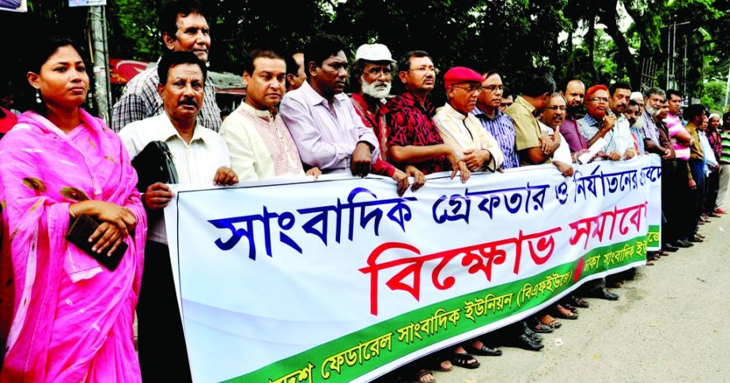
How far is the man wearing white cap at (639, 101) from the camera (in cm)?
644.9
